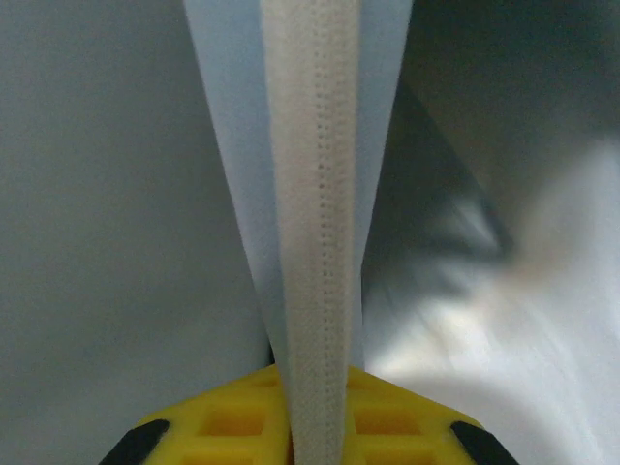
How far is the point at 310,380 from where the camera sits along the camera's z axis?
0.06m

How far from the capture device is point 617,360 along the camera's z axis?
147mm

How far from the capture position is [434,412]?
6.6cm

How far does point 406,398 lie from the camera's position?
7.2 cm

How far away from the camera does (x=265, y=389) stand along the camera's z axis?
0.07 metres

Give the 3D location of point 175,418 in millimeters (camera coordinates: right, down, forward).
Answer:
(-23, 31, 64)

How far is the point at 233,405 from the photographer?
71 millimetres

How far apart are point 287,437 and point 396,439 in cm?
1.7

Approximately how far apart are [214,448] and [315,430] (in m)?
0.02

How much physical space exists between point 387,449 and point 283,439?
0.053ft

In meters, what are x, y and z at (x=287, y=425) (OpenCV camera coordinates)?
(-0.004, 0.031, 0.063)

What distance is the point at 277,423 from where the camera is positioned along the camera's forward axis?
63 mm

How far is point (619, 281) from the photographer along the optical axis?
0.476 feet

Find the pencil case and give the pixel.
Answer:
(315, 194)
